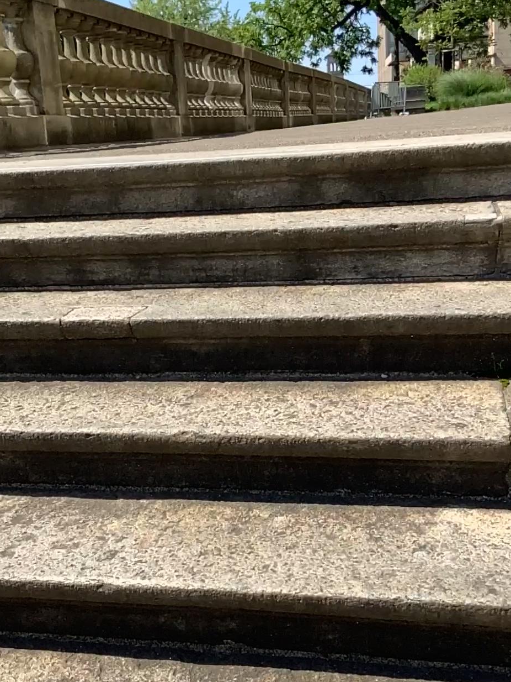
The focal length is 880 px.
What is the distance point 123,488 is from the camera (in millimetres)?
1758

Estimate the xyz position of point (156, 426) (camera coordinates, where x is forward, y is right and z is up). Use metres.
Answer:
(1.70, -0.19, -0.17)

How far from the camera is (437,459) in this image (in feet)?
5.24

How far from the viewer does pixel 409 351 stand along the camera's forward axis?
6.29 feet

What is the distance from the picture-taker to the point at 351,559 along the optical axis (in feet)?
4.68

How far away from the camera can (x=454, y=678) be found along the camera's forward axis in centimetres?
134

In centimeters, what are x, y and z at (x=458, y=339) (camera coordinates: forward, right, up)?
(189, 44, 0)

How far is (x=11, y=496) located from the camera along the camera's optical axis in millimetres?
1752

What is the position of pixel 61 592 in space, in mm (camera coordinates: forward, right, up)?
(1448, -326, -421)

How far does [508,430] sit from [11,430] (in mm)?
958

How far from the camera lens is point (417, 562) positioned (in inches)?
55.1

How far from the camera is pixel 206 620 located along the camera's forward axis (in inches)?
56.0

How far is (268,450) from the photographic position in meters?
1.64
